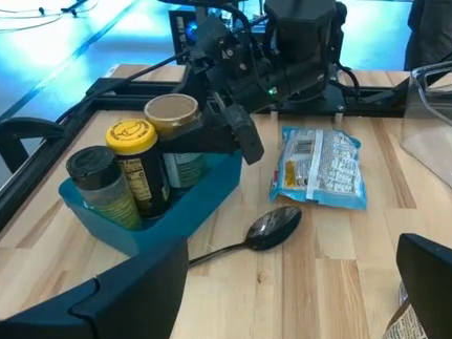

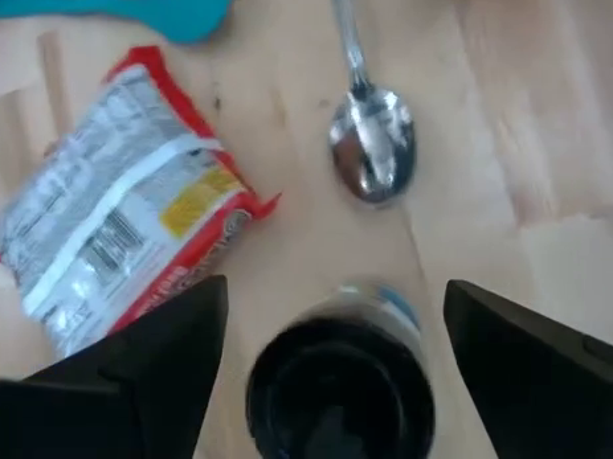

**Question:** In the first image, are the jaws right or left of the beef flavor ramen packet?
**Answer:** Left

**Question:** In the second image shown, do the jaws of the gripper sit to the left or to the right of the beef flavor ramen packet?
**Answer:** Right

